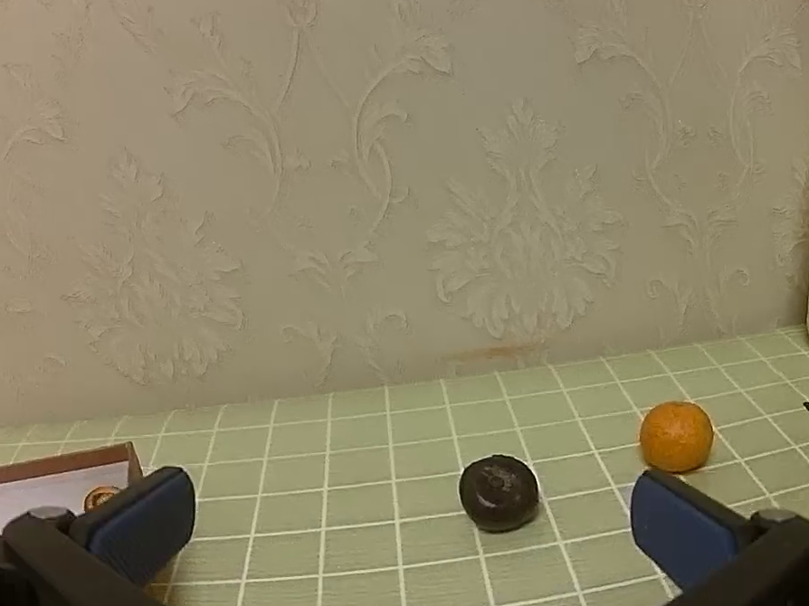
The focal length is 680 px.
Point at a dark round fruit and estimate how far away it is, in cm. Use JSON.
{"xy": [499, 493], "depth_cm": 31.5}
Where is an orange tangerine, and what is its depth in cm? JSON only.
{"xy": [675, 436], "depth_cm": 33.1}
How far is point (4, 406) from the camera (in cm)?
47.8
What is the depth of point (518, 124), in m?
0.439
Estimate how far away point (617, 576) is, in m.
0.280
